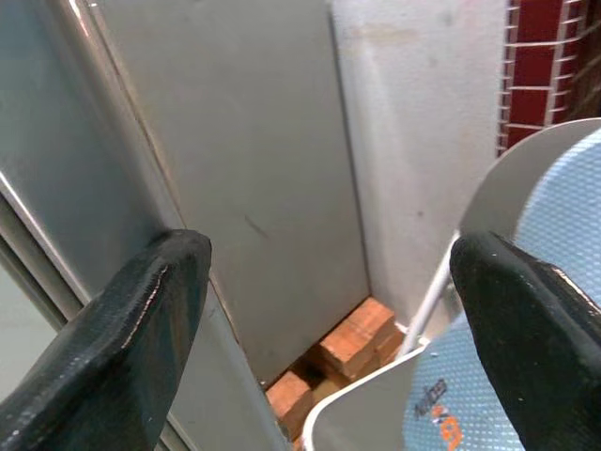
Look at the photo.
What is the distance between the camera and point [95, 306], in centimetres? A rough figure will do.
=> 7
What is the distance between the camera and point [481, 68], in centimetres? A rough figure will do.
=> 53
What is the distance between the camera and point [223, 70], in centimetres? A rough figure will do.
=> 56
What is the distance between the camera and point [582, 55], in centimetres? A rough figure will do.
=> 44
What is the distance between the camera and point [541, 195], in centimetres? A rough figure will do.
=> 37
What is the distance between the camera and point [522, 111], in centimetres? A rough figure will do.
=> 49
